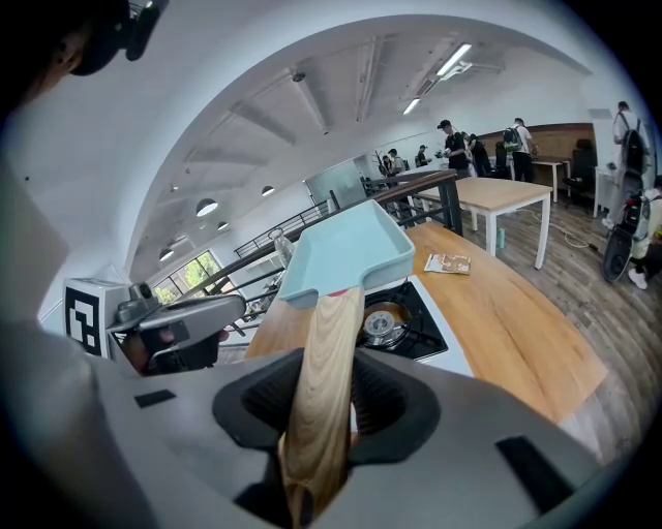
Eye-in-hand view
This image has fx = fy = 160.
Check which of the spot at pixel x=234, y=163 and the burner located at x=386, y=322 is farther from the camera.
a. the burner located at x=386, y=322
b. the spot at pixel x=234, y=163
b

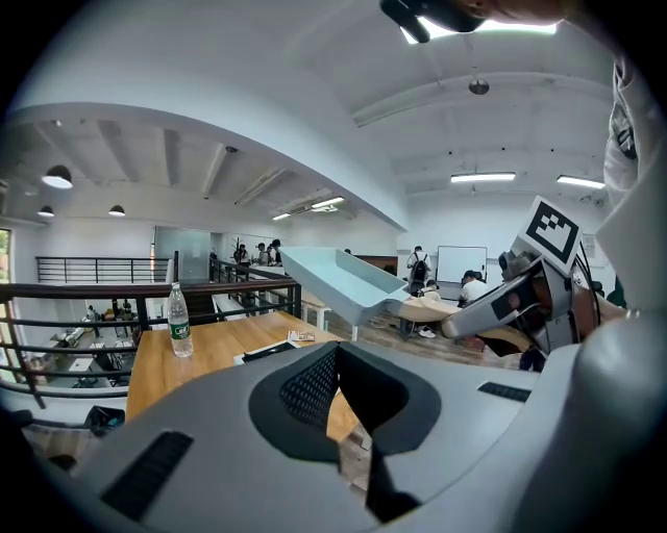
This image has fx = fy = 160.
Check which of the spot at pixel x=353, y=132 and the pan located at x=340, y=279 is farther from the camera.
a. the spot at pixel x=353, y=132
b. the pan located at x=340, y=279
a

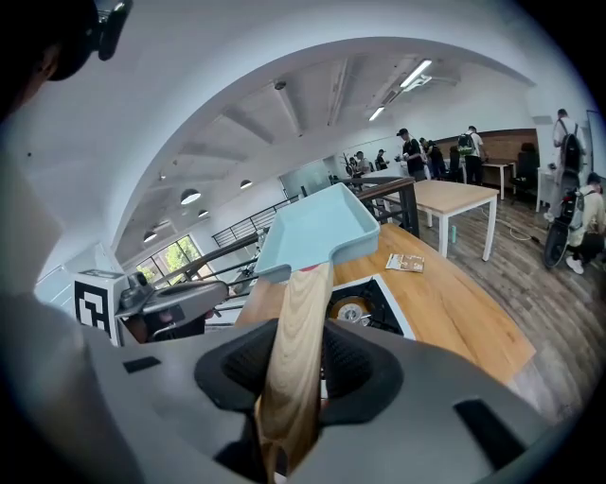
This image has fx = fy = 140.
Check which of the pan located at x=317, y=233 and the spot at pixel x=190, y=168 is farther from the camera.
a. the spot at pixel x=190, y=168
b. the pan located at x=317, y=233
a

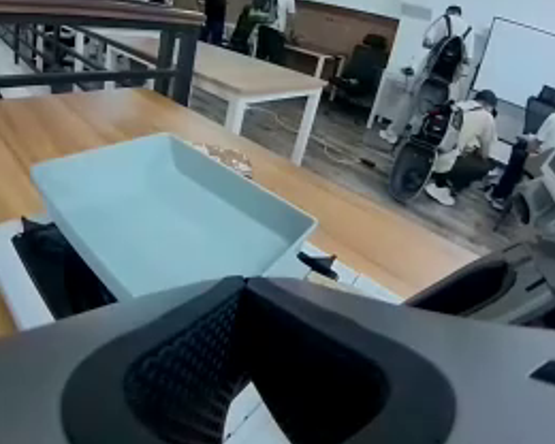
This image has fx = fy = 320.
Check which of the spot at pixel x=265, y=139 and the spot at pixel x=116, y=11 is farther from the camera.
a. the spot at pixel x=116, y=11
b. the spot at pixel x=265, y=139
b

